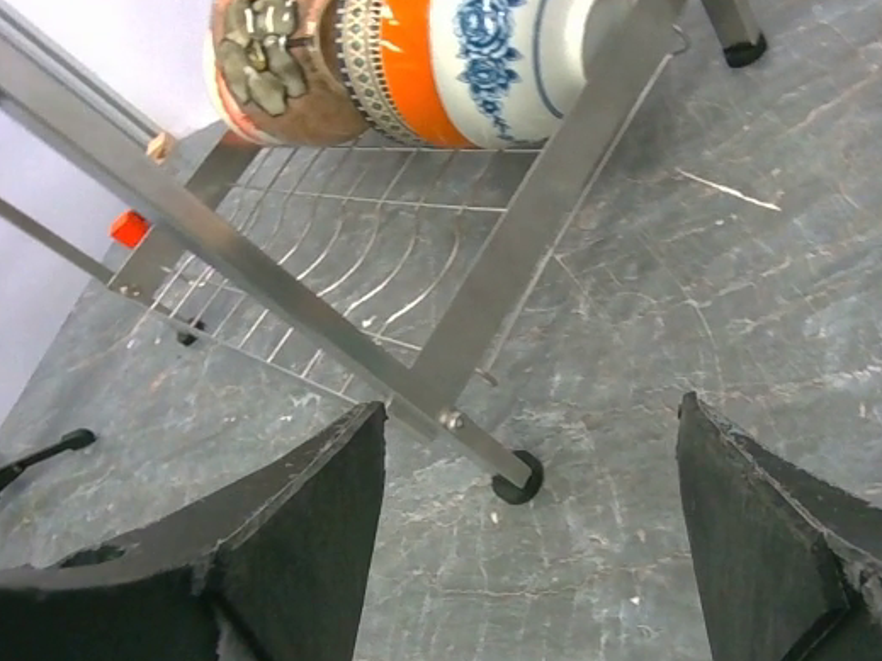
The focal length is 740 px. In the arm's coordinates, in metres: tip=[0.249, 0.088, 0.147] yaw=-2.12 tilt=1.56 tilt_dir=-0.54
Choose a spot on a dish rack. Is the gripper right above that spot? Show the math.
Dish rack: at (248, 267)
Going straight down, the gripper lands at: (758, 606)
Error right in the picture ≈ -0.082 m
Error up in the picture ≈ 0.066 m
Picture right, in the arm's axes = (cos(yaw), sin(yaw)) = (cos(-2.12), sin(-2.12)) = (-0.522, -0.853)
Picture up, in the arm's axes = (-sin(yaw), cos(yaw)) = (0.853, -0.522)
Move = error right × picture right + error up × picture up = -0.082 × (-0.522, -0.853) + 0.066 × (0.853, -0.522) = (0.099, 0.035) m
Goal = tip + move = (0.249, 0.088) + (0.099, 0.035) = (0.348, 0.123) m
Distance to move = √(0.099² + 0.035²) = 0.105 m
Lined up (within 0.02 m)? 0.105 ≥ 0.02, so no
